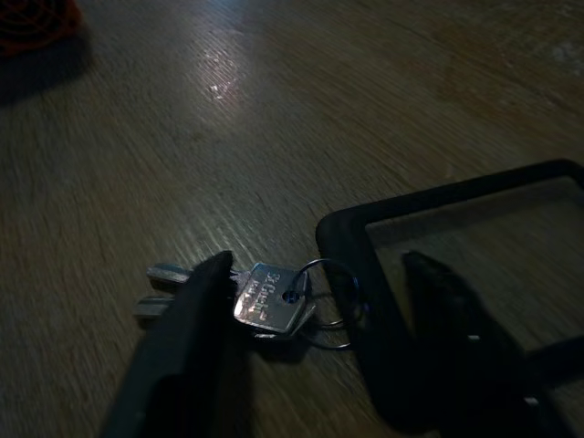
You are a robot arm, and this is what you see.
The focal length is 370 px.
What distance is the keys located at 265,299 from the camera at, in centimeters?
Answer: It's about 11 cm away.
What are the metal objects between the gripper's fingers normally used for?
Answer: Opening and closing locks.
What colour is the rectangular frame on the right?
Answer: The frame is black.
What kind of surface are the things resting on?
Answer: They are resting on a brown surface with a wood grain.
From the camera, how far is point 267,55, in centimeters?
Answer: That's 21 cm.
